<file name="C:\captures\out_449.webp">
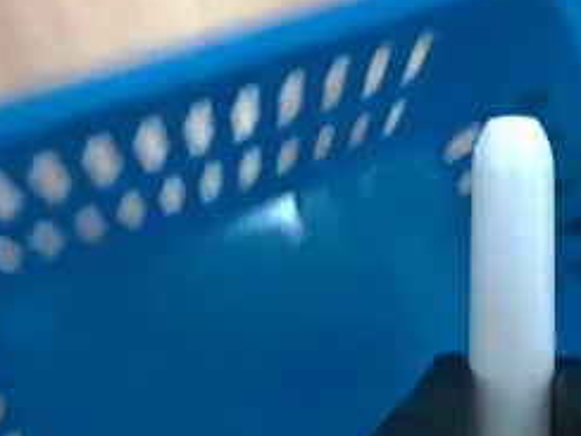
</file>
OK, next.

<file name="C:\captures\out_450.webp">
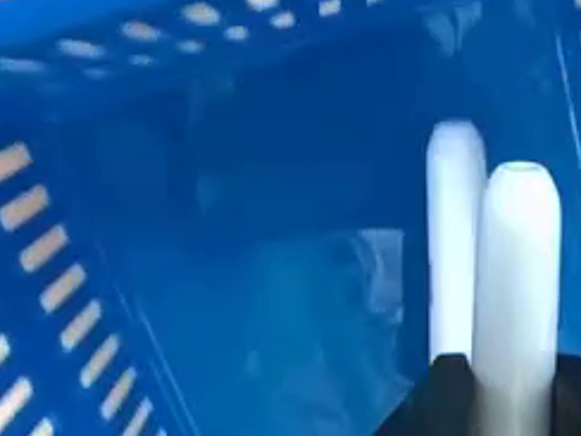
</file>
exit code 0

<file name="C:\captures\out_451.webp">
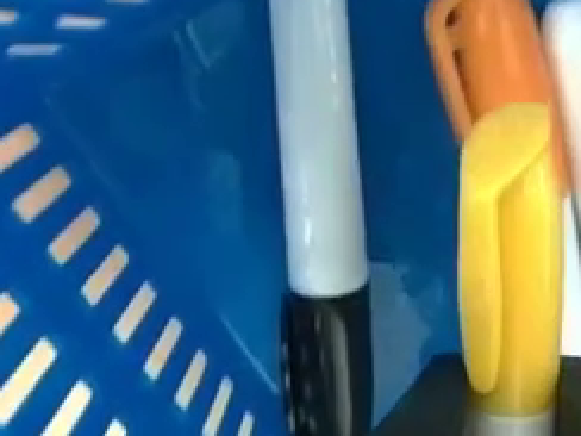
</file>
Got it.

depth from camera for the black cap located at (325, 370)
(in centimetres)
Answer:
The range from the camera to the black cap located at (325, 370) is 12.6 cm.
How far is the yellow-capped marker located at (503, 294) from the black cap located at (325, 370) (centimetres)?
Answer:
The distance from the yellow-capped marker located at (503, 294) to the black cap located at (325, 370) is 4.6 cm.
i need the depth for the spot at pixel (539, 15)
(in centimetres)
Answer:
The distance from the camera to the spot at pixel (539, 15) comes out to 11.3 cm.
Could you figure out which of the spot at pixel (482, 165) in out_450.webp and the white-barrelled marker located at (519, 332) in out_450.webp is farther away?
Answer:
As for the spot at pixel (482, 165) in out_450.webp and the white-barrelled marker located at (519, 332) in out_450.webp, the farther away is the spot at pixel (482, 165) in out_450.webp.
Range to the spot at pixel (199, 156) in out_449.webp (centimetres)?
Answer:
From where the picture was taken, the spot at pixel (199, 156) in out_449.webp is about 12.5 cm away.
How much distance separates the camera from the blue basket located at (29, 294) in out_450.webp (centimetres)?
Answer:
Seen from the camera, the blue basket located at (29, 294) in out_450.webp lies at a depth of 12.5 cm.
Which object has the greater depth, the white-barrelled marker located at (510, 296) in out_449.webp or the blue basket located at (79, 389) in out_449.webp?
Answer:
Given the white-barrelled marker located at (510, 296) in out_449.webp and the blue basket located at (79, 389) in out_449.webp, the farther one from the lens is the blue basket.
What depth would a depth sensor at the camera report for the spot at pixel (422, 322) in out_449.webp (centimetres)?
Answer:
The spot at pixel (422, 322) in out_449.webp lies at roughly 15.6 cm from the camera.
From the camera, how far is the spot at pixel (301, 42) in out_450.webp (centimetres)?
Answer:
The spot at pixel (301, 42) in out_450.webp is at a depth of 13.0 cm.
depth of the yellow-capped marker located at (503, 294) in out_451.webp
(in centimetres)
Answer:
The depth of the yellow-capped marker located at (503, 294) in out_451.webp is 8.8 cm.
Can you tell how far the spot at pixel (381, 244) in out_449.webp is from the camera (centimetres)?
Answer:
The depth of the spot at pixel (381, 244) in out_449.webp is 15.6 cm.
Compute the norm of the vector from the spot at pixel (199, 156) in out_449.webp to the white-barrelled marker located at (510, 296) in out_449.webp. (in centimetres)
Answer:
In the real scene, the spot at pixel (199, 156) in out_449.webp and the white-barrelled marker located at (510, 296) in out_449.webp are separated by 5.6 cm, point to point.
